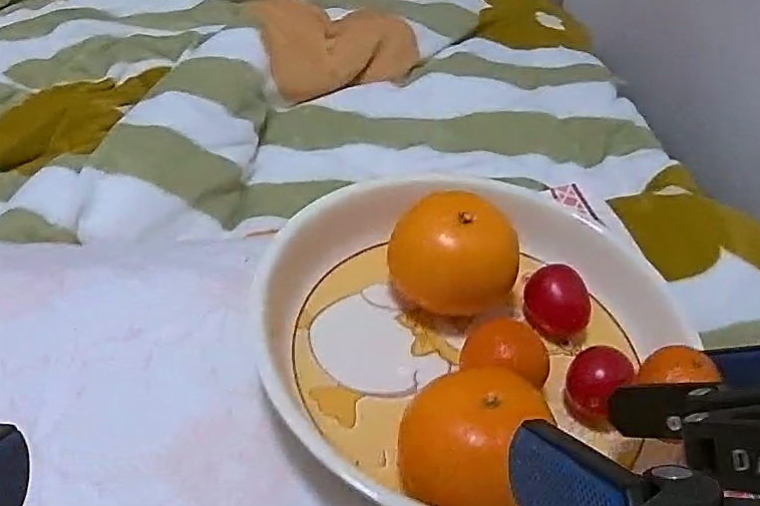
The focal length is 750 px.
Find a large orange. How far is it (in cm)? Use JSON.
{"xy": [455, 245], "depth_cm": 31.4}
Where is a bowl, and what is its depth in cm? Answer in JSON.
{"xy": [344, 355], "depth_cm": 31.9}
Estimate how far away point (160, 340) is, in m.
0.323
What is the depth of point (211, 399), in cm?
30.3
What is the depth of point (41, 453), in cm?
27.7
